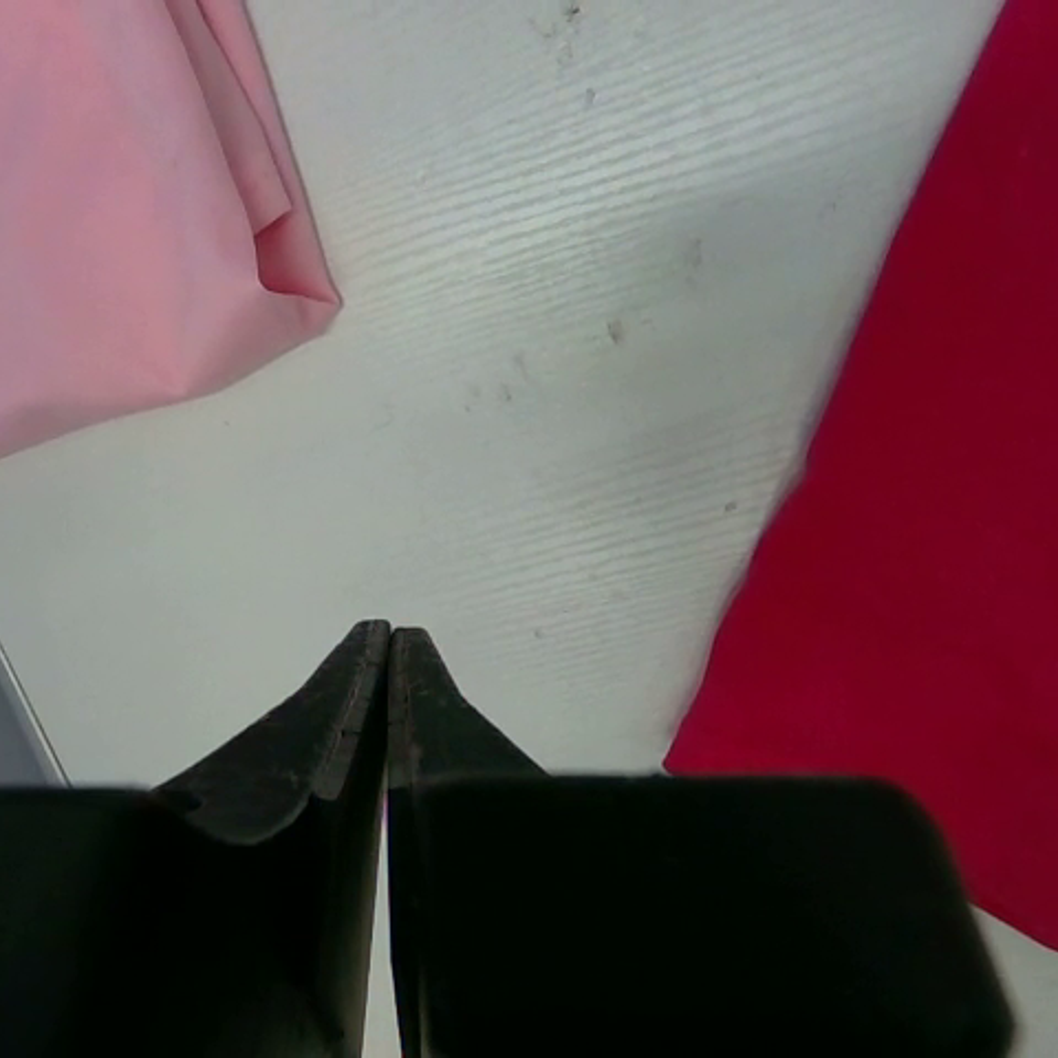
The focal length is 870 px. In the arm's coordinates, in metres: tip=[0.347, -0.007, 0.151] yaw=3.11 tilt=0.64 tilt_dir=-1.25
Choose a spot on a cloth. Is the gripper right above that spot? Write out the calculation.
Cloth: at (18, 221)
Going straight down, the gripper lands at: (513, 479)
Gap right in the picture ≈ -0.156 m
Gap up in the picture ≈ 0.079 m
Picture right, in the arm's axes = (cos(yaw), sin(yaw)) = (cos(3.11), sin(3.11)) = (-1.000, 0.032)
Picture up, in the arm's axes = (-sin(yaw), cos(yaw)) = (-0.032, -1.000)
Move = gap right × picture right + gap up × picture up = -0.156 × (-1.000, 0.032) + 0.079 × (-0.032, -1.000) = (0.153, -0.084) m
New position = tip + move = (0.347, -0.007) + (0.153, -0.084) = (0.500, -0.091) m
Distance to move = √(0.153² + (-0.084)²) = 0.175 m
Lined up (within 0.02 m)? 0.175 ≥ 0.02, so no
